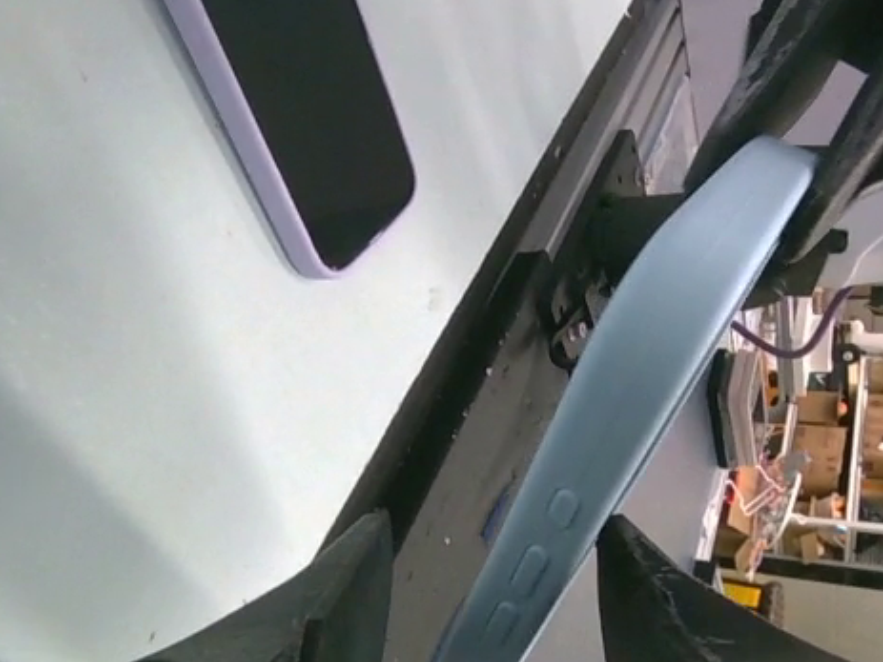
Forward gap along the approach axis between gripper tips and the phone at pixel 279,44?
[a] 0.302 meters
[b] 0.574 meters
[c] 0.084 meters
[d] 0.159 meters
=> d
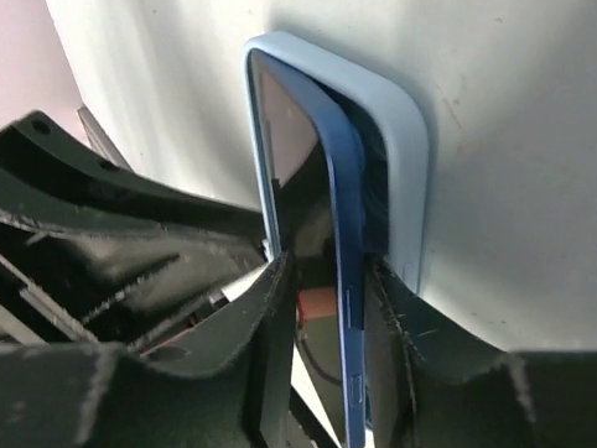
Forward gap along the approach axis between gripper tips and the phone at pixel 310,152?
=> 0.012 meters
